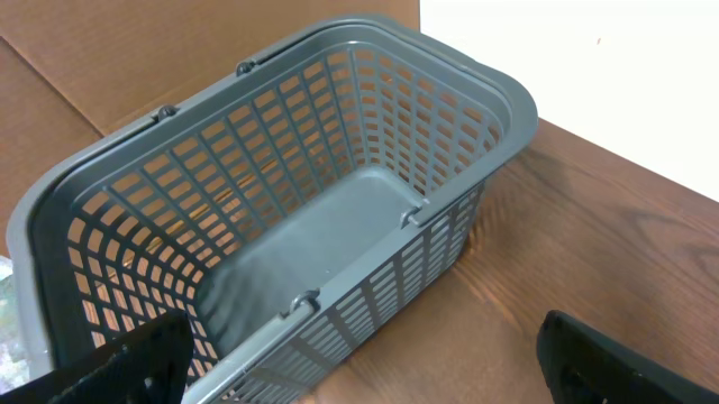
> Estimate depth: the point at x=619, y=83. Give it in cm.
~53.1 cm
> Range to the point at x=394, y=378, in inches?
~18.1 in
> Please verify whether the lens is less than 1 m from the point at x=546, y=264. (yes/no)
yes
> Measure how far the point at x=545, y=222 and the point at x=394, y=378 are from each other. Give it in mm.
~317 mm
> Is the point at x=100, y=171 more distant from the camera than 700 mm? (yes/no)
no
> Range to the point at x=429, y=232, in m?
~0.324 m
